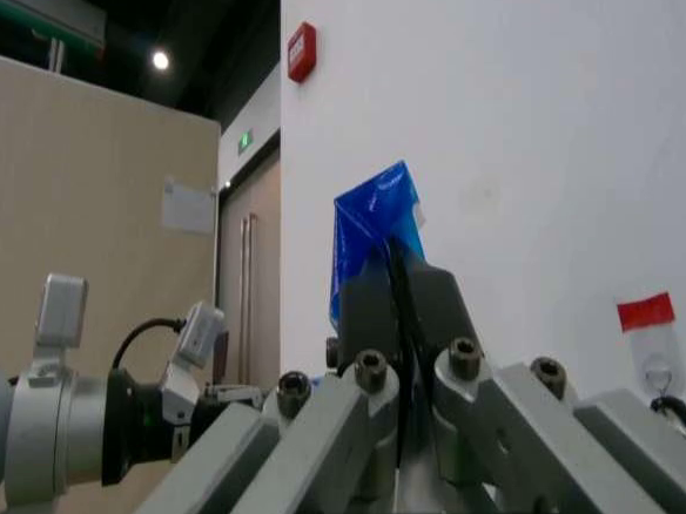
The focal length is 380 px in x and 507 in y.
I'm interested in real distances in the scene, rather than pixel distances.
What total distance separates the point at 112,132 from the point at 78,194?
266mm

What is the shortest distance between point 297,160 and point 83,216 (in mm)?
1303

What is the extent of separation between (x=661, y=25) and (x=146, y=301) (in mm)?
2051

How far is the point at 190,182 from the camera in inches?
79.85

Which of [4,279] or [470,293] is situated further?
[4,279]

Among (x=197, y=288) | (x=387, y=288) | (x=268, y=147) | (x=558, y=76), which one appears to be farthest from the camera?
(x=268, y=147)

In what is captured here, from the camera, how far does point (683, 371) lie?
390 millimetres

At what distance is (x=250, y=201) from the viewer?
12.772ft

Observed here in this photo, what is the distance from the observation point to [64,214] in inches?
67.91

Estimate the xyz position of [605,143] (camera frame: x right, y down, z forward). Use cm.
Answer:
(33.1, -10.7, 47.3)

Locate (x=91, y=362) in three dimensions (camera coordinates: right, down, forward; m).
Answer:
(-1.170, 0.366, 1.776)

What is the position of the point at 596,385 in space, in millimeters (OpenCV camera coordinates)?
(304, 116, 450)

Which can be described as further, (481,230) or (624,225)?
(481,230)

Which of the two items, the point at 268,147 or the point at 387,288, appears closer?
the point at 387,288

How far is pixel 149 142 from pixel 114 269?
496 mm

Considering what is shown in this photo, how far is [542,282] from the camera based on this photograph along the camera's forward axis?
20.17 inches

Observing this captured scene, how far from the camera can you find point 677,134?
1.372 ft

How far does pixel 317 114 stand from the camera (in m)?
0.987

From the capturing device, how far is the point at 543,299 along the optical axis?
51.0cm

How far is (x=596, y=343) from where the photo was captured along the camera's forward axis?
45.5cm

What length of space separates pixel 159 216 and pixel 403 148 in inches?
63.07

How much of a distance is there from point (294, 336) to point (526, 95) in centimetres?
64.2

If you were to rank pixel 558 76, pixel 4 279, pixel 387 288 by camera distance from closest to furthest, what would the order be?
pixel 387 288 < pixel 558 76 < pixel 4 279
